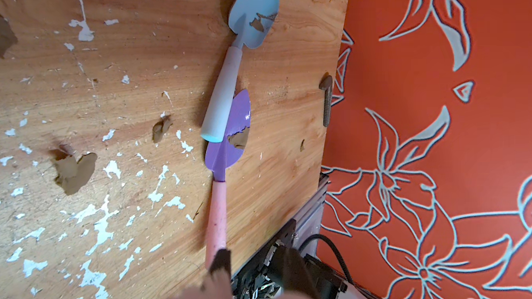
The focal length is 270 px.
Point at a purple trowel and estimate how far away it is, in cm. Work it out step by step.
Location: (223, 153)
Opposite edges: (206, 248), (236, 94)
Size in the image = sqrt((236 - 206)^2 + (248 - 94)^2) = 157 px
Real size ≈ 18.2 cm
Distance = focal length * real size / size in the image = 270 * 18.2 / 157 = 31.3 cm
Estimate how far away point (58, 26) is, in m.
0.175
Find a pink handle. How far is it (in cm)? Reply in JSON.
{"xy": [218, 211], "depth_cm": 33.1}
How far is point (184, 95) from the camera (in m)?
0.275
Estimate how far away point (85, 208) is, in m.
0.216
